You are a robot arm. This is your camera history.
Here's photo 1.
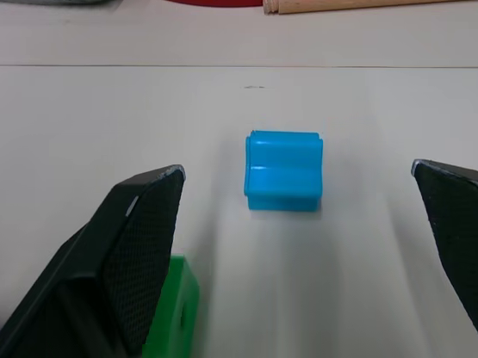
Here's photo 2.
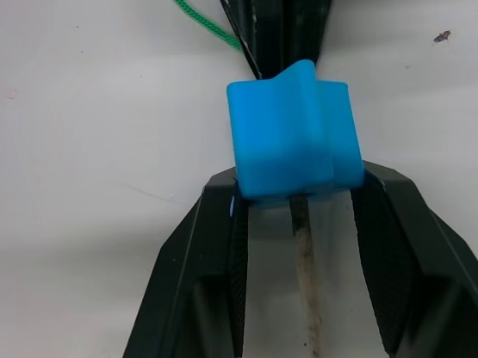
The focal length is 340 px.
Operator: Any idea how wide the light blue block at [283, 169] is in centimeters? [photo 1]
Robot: 2.9 centimeters.
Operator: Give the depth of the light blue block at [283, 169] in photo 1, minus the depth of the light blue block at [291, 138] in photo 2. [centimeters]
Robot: 4.9 centimeters.
